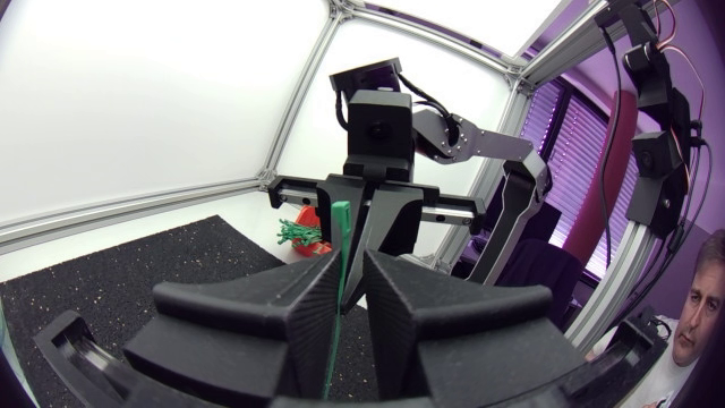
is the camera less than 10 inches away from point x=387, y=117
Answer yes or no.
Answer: yes
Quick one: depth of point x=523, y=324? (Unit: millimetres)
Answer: 37 millimetres
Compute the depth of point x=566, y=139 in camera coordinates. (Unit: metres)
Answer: 2.026 metres
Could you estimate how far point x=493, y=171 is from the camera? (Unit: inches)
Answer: 29.5 inches
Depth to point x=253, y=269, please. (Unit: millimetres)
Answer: 482 millimetres
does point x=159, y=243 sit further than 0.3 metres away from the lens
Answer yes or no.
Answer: yes
